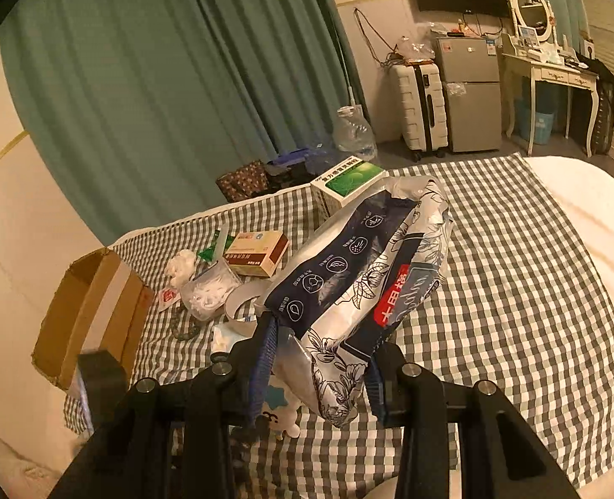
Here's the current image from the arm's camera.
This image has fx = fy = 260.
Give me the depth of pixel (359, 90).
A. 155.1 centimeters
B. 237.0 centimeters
A.
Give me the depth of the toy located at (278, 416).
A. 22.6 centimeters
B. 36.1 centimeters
A.
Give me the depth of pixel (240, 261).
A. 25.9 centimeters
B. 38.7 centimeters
B.
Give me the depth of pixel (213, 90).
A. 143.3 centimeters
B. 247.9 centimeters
A.
